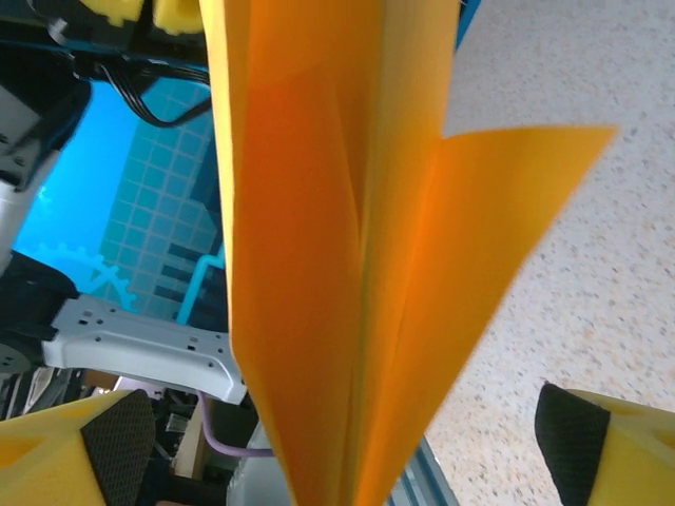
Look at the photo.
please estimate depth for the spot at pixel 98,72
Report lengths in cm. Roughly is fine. Estimated at 18 centimeters.
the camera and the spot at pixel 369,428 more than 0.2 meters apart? No
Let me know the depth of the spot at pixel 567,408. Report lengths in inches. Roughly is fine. Around 3 inches.
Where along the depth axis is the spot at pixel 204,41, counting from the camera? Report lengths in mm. Roughly 140 millimeters from the viewpoint.
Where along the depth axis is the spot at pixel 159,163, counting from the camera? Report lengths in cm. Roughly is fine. Roughly 66 centimeters.
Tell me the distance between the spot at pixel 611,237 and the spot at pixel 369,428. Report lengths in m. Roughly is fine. They're about 0.27 meters apart.
